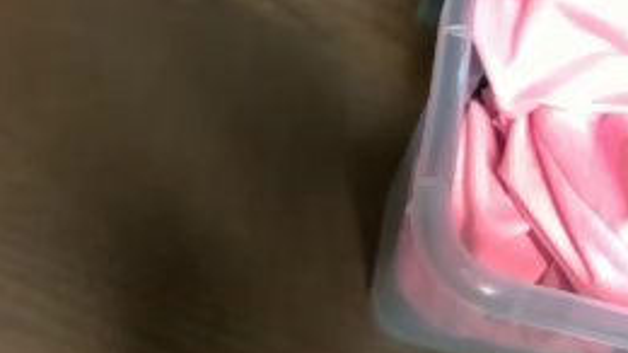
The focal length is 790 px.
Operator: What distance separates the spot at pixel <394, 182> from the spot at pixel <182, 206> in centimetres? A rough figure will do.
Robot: 10
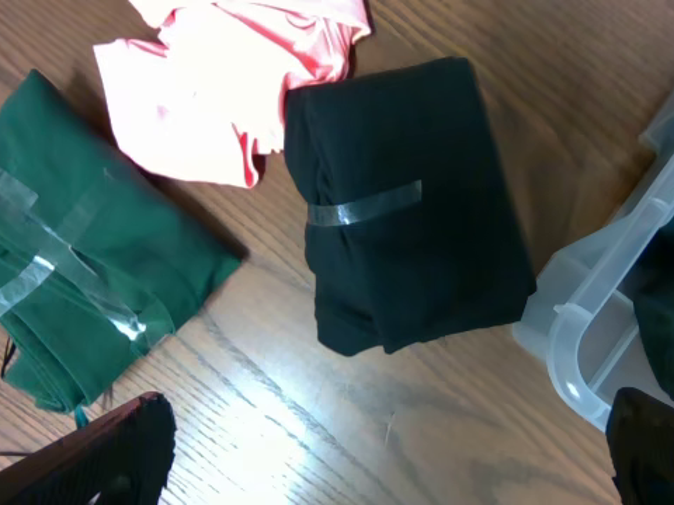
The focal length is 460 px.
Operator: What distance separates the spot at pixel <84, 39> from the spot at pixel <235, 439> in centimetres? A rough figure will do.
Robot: 30
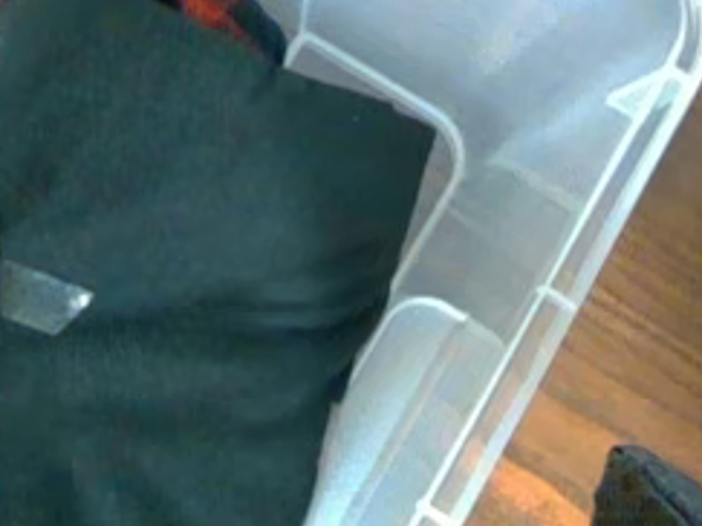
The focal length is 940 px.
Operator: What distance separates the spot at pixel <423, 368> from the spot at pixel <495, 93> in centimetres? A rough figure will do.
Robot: 11
